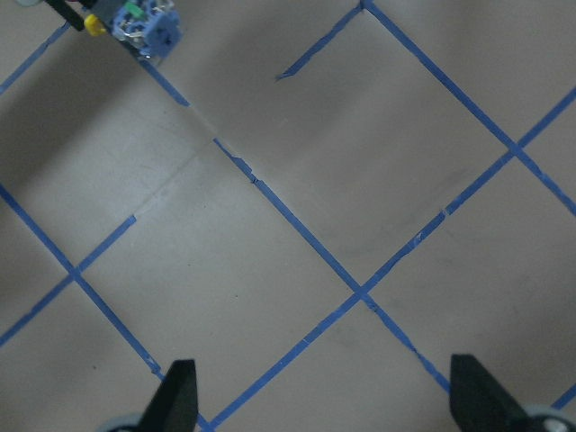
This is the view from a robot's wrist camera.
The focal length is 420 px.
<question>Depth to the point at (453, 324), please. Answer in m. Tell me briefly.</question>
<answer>Around 0.471 metres.</answer>
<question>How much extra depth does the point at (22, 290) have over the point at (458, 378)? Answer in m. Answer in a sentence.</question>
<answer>My estimate is 0.372 metres.</answer>
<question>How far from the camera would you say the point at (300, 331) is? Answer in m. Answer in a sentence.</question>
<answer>I'd say 0.484 metres.</answer>
